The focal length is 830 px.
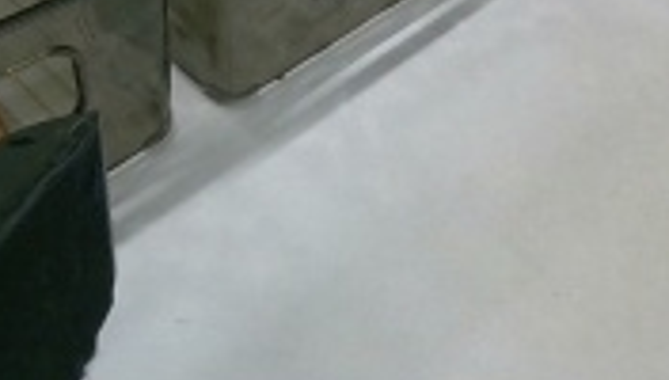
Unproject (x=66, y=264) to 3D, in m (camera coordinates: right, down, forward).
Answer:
(-0.027, 0.007, 0.084)

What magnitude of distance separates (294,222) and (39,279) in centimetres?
18.1

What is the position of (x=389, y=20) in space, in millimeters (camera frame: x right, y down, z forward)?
(22, -66, 318)

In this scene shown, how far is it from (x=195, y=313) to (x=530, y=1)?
0.629ft

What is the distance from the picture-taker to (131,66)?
0.769 feet

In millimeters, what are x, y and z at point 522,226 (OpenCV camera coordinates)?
(60, 11, 266)

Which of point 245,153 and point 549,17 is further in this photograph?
point 549,17

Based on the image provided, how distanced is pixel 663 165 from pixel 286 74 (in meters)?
0.137

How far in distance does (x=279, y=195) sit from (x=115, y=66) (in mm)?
67

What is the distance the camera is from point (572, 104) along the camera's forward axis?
301 millimetres

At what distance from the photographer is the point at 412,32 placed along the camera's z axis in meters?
0.316

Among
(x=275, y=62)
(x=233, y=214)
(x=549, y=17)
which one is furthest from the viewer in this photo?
(x=549, y=17)

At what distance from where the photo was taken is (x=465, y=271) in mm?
254

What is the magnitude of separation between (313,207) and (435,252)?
0.133ft

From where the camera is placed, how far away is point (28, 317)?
0.076m

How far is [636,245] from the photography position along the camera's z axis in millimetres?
266

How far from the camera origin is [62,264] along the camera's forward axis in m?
0.083

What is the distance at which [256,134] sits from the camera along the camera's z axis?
0.278 metres

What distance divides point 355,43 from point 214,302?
118mm

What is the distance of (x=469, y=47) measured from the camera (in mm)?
315

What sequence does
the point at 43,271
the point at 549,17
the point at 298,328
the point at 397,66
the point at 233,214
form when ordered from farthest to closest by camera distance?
the point at 549,17 > the point at 397,66 > the point at 233,214 > the point at 298,328 > the point at 43,271

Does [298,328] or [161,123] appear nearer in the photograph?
[298,328]

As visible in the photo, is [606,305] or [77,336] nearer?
[77,336]
